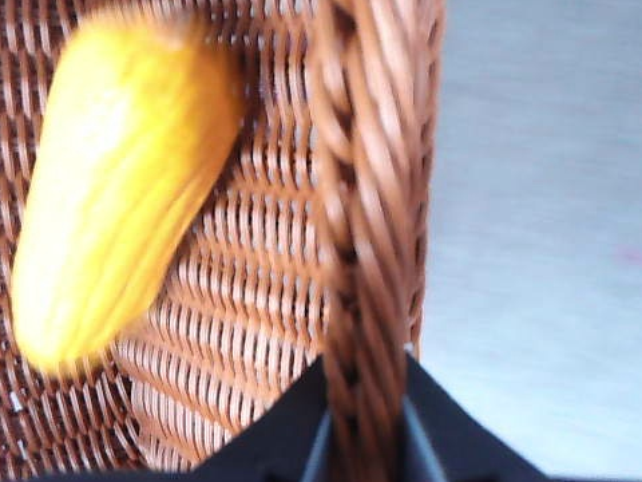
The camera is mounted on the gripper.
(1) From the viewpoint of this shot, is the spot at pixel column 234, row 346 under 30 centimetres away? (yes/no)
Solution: yes
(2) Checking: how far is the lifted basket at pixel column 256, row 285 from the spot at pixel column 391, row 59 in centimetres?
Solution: around 11.7 centimetres
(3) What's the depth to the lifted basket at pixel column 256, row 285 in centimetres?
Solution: around 19.4 centimetres
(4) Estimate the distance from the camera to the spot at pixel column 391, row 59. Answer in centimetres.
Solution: around 9.0 centimetres
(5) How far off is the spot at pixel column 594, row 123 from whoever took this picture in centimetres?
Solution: around 32.2 centimetres
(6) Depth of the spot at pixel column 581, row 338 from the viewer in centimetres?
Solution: around 32.9 centimetres
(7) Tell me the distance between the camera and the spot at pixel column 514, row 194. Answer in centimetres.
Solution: around 33.8 centimetres
